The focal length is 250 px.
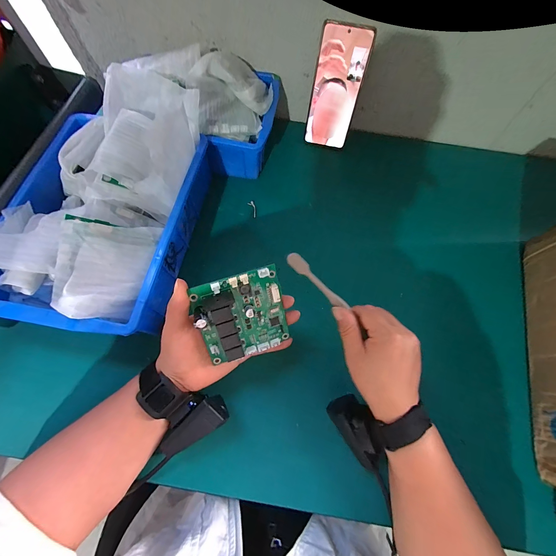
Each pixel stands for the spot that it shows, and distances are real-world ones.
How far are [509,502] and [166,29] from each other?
791mm

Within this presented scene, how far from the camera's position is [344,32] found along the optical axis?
35.6cm

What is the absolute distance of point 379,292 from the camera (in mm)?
404

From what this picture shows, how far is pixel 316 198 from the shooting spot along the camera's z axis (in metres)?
0.43

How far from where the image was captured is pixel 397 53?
0.38 m

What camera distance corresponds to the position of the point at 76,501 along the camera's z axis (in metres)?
0.23

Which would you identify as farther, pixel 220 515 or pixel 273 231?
pixel 273 231

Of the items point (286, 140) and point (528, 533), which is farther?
point (286, 140)

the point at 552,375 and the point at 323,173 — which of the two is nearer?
the point at 552,375

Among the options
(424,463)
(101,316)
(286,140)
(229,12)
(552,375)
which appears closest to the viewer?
(424,463)

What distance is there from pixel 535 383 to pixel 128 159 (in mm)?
567

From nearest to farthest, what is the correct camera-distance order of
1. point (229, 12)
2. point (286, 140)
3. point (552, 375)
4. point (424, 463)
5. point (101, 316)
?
point (424, 463) < point (101, 316) < point (552, 375) < point (229, 12) < point (286, 140)

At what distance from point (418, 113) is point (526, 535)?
600 millimetres

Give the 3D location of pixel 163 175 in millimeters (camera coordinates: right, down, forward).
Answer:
(-128, -114, 283)

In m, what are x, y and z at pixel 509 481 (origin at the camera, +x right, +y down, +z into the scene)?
(0.272, 0.239, 0.298)

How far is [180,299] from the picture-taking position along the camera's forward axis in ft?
0.76

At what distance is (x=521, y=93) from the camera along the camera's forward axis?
40.6cm

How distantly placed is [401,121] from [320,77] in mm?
178

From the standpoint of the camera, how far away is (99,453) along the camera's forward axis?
0.24 meters

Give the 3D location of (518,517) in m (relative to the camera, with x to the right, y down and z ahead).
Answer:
(0.268, 0.267, 0.283)

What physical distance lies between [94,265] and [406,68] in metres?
0.52

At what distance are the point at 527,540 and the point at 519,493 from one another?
0.133 ft

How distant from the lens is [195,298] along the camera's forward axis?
0.804 ft
